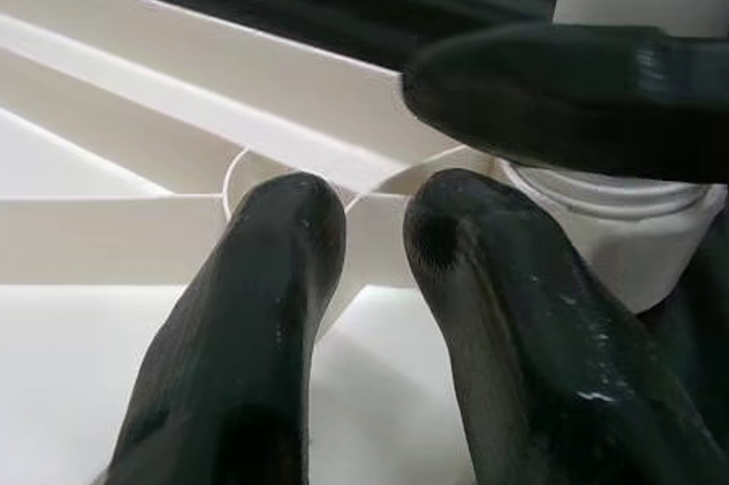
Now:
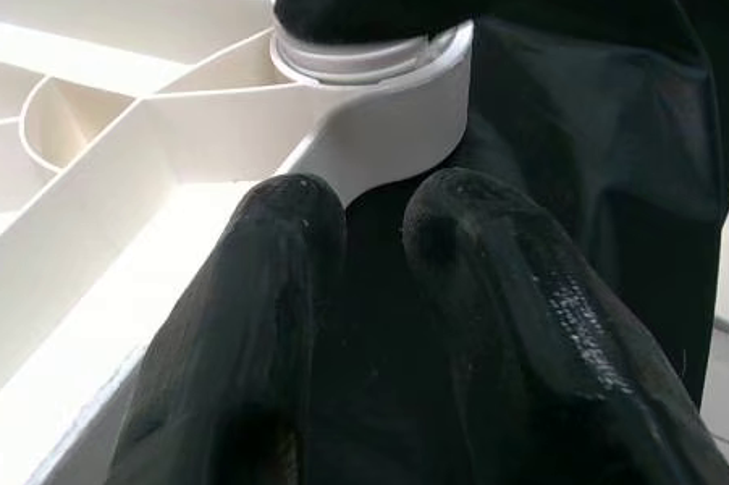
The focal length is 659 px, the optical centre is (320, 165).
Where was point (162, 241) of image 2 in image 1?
hidden
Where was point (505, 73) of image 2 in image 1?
hidden
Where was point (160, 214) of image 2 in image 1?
hidden
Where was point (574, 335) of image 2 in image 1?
on the gripper
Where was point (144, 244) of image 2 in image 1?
hidden
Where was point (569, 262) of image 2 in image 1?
on the gripper
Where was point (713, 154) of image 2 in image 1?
out of view
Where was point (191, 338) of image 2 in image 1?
on the gripper
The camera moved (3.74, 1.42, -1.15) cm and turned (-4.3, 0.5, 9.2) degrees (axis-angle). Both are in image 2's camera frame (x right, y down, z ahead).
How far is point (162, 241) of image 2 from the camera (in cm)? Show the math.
In image 1: hidden, so can't triangulate
Depth ~ 17.9 cm
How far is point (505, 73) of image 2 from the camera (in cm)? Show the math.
In image 1: hidden, so can't triangulate
Depth ~ 20.4 cm
